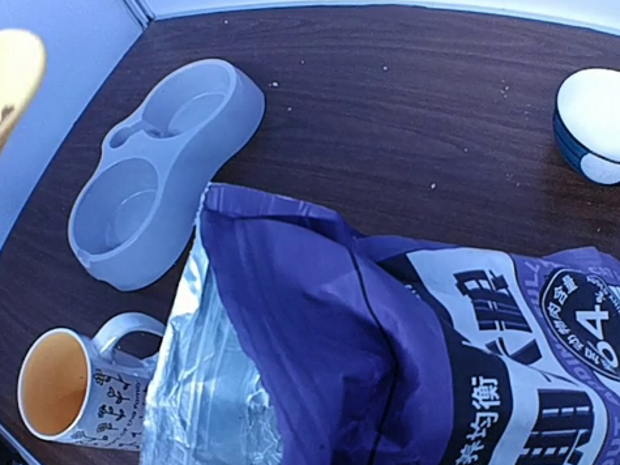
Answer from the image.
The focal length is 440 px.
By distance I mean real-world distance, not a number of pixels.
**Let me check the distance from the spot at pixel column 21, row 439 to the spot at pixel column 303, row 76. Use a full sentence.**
The 3D distance between the spot at pixel column 21, row 439 and the spot at pixel column 303, row 76 comes to 0.560 m.

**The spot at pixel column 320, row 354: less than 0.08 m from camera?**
no

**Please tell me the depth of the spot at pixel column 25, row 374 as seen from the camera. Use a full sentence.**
Looking through the camera, the spot at pixel column 25, row 374 is about 0.296 m away.

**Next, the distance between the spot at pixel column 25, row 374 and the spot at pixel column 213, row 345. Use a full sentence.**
Going straight from the spot at pixel column 25, row 374 to the spot at pixel column 213, row 345 covers 0.252 m.

